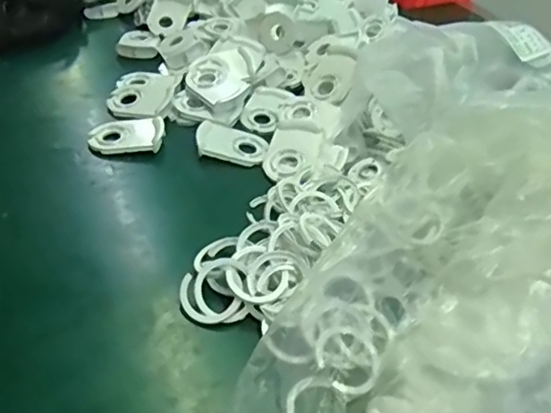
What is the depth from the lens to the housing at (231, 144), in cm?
66.5
